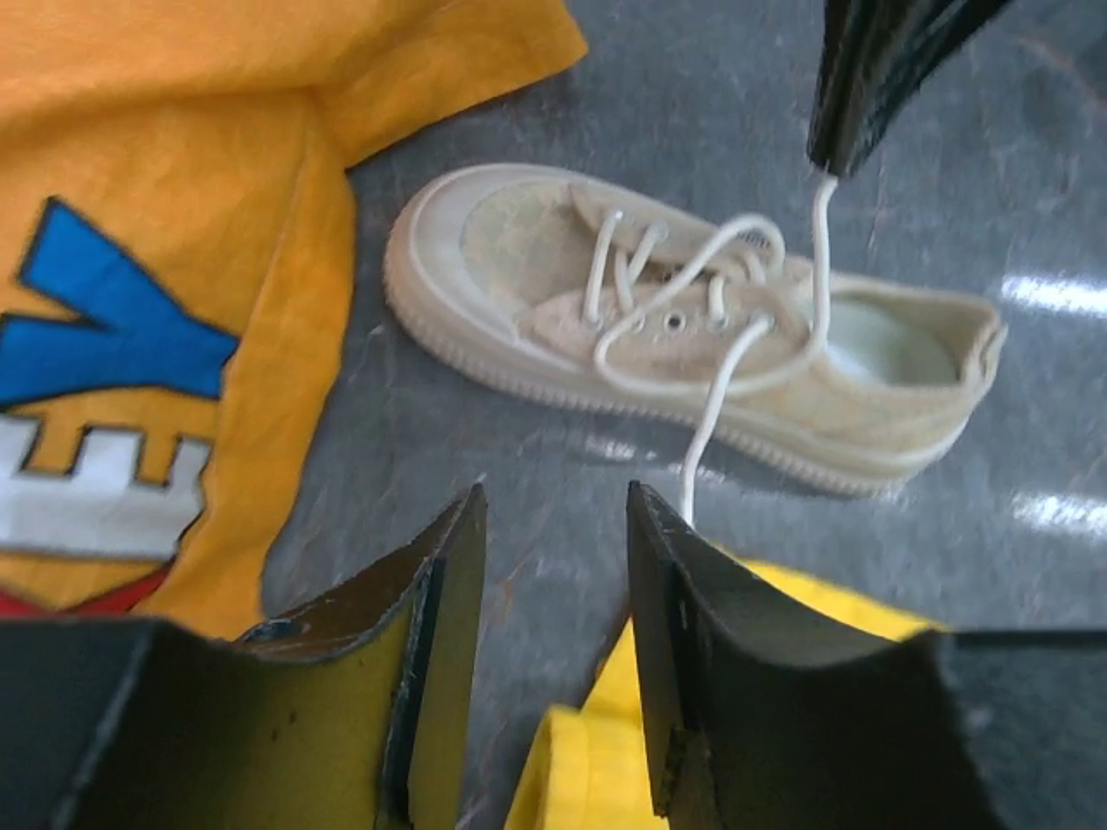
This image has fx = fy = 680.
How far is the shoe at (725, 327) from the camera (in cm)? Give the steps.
True size ≈ 21.6 cm
Edges: (478, 167), (931, 461)
Size in pixels = sqrt((931 - 478)^2 + (461 - 167)^2) = 540 px
Depth = focal length * true size / size in pixels = 680 * 21.6 / 540 = 27.2 cm
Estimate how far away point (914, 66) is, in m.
0.190
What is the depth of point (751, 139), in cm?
35.0
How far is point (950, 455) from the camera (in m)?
0.315
